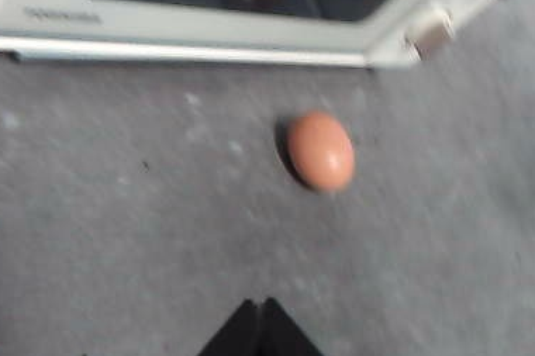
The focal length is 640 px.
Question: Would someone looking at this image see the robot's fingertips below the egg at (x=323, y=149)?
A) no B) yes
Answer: B) yes

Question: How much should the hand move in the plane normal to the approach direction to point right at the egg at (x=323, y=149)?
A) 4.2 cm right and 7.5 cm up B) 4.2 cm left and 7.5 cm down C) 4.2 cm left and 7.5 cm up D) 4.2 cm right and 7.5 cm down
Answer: D) 4.2 cm right and 7.5 cm down

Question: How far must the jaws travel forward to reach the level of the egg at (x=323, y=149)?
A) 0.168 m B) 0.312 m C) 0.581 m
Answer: B) 0.312 m

